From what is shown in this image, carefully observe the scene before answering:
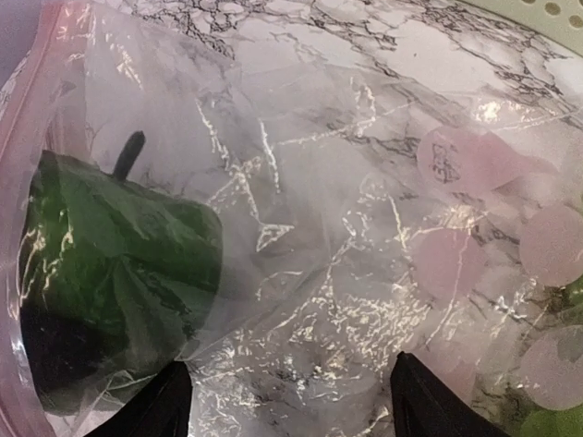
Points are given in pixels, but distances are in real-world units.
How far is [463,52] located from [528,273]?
11.1cm

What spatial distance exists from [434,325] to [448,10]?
0.546ft

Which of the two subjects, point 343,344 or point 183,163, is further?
point 183,163

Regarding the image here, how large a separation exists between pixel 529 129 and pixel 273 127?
0.123m

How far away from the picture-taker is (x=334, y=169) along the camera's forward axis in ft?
0.436

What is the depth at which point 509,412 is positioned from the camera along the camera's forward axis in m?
0.089

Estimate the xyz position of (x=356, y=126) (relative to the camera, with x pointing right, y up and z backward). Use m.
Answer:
(0.029, 0.041, -0.136)

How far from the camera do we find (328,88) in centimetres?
14.4

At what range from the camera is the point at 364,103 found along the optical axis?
5.42 inches

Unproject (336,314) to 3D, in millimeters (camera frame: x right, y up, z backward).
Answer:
(17, -37, -118)

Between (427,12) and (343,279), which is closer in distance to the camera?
(343,279)

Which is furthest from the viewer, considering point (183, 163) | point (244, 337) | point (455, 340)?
point (183, 163)

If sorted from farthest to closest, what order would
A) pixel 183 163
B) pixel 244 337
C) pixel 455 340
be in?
pixel 183 163
pixel 244 337
pixel 455 340

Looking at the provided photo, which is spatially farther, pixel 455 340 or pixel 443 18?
pixel 443 18

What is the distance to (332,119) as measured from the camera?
5.49 inches

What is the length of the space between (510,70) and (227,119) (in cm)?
14.9

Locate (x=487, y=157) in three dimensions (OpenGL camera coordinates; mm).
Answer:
(84, 26, -117)

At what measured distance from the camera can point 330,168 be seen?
0.438 feet

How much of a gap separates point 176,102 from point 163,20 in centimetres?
9.5

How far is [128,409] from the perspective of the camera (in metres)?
0.061

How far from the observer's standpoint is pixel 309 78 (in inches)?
5.86

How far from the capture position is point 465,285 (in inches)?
4.25

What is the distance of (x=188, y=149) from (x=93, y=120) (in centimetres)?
9.6
